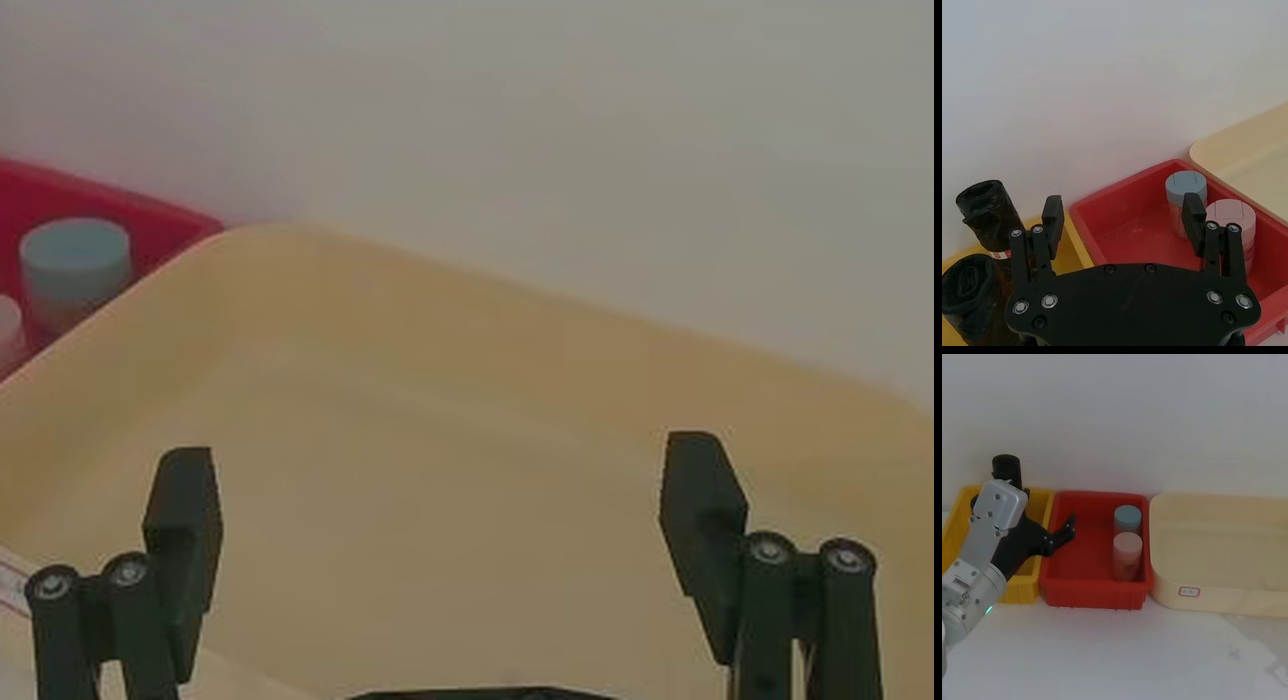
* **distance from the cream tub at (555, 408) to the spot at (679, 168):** 13.5 cm
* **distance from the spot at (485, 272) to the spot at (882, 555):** 21.7 cm
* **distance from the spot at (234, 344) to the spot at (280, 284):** 4.0 cm
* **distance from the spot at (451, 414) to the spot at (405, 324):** 5.1 cm
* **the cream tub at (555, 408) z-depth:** 52.0 cm
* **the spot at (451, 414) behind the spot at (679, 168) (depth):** 7.6 cm
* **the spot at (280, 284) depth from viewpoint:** 53.2 cm
